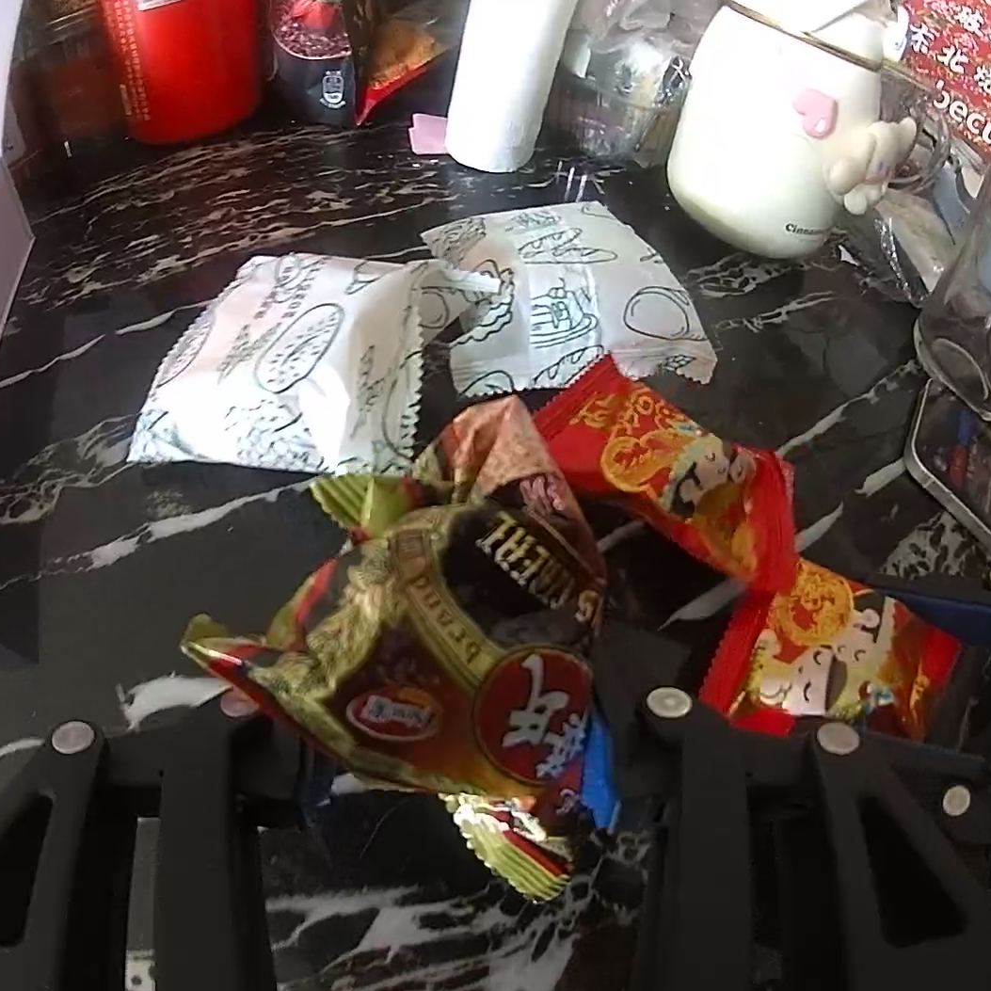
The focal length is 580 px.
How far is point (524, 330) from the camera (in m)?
0.166
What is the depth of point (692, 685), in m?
0.137
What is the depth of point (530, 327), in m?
0.166
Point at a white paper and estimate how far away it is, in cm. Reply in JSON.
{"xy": [298, 372], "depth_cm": 13.3}
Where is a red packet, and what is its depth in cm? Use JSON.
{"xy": [827, 647], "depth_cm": 11.6}
